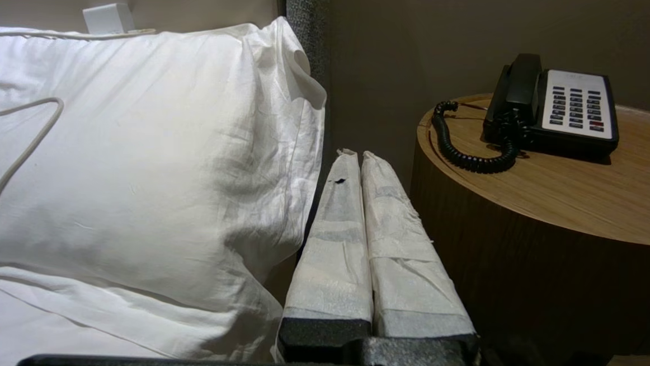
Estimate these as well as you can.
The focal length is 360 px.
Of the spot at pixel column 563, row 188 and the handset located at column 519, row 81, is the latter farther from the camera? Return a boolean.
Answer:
true
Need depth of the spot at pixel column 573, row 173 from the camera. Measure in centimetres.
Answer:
Around 43.0 cm.
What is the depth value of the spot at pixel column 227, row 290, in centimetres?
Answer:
29.5 cm or so.
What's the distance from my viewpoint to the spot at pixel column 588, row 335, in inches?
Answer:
15.2 in from the camera.
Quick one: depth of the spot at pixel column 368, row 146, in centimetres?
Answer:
It's roughly 85.2 cm from the lens.
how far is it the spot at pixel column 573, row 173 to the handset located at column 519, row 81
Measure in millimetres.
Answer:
Just about 147 mm.
